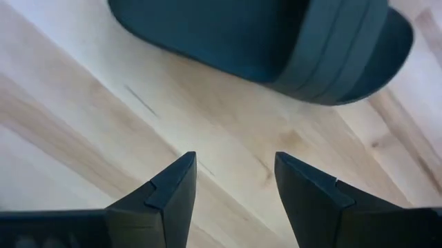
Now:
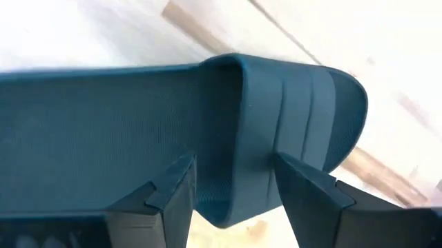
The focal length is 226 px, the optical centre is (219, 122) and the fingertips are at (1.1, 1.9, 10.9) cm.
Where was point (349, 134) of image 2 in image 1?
[389, 61]
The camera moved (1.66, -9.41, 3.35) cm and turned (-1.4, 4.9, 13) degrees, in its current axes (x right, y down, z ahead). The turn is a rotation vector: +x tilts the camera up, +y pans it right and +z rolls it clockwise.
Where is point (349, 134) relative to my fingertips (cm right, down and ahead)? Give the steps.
Same point in image 1: (389, 61)
Lens distortion: small
Without the rotation = (389, 61) rotated by (1.4, -4.9, -13) degrees = (345, 26)
Shift in y = 26 - 134 = -108 px
Pixels from centre = 26 - 122 = -96 px
Depth = (focal length * move down - pixels from centre * move ahead) / shift = (226 * (-9.41) - (-96) * 3.35) / (-108) = (-2126.66 - (-321.6)) / (-108) = -1805.06 / (-108) = 16.7 cm
Right of the camera = (x - centre x) * depth / focal length = (349 - 219) * 16.7 / 226 = 9.6 cm
Down from the camera = (y - centre y) * depth / focal length = (134 - 122) * 16.7 / 226 = 0.9 cm
Offset = (right, down, depth) - fingertips = (9.6, 0.9, 16.7) - (1.1, 1.9, 10.9) = (8.5, -1.0, 5.8) cm
Between the fingers? no
